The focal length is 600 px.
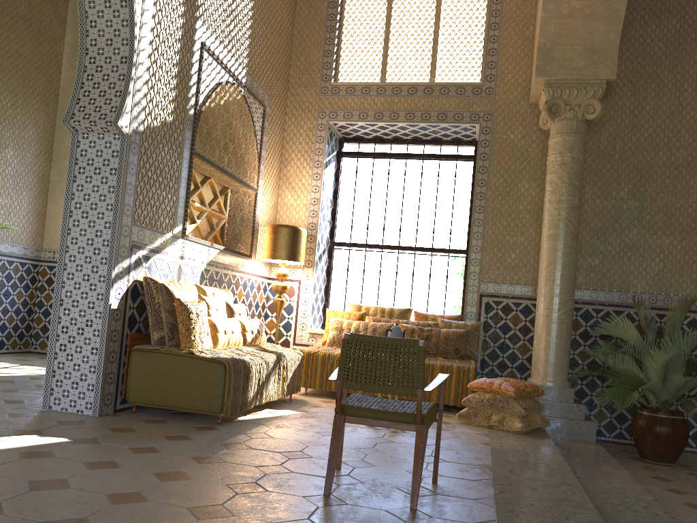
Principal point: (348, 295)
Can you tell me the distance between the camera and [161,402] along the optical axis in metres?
6.77

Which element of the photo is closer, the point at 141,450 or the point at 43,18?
the point at 141,450

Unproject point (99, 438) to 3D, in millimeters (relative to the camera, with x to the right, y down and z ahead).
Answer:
(-2307, 1322, 5574)

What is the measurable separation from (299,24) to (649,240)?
751 centimetres

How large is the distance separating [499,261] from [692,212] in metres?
3.19

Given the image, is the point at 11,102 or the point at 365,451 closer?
the point at 365,451

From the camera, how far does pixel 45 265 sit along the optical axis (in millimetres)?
12556

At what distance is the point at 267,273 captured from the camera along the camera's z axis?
11.3m

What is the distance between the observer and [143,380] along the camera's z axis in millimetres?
6828

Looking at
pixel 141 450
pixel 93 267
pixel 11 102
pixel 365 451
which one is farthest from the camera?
pixel 11 102

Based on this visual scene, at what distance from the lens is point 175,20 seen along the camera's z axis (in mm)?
7464

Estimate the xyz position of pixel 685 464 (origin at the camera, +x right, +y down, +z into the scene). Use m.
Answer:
(4.88, 2.46, 8.74)

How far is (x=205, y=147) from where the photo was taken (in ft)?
27.8

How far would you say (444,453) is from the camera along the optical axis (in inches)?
246

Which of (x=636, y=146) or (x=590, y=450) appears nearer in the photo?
(x=590, y=450)

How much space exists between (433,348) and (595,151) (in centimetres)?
440

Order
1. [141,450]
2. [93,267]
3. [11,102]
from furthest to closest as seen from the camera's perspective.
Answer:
[11,102] → [93,267] → [141,450]

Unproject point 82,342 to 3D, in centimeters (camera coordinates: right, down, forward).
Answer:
(-291, 52, 661)

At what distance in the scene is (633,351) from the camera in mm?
8516

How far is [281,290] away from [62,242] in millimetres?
4291

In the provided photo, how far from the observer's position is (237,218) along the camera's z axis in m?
10.2

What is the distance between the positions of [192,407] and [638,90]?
29.2ft

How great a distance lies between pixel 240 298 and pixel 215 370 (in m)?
3.60
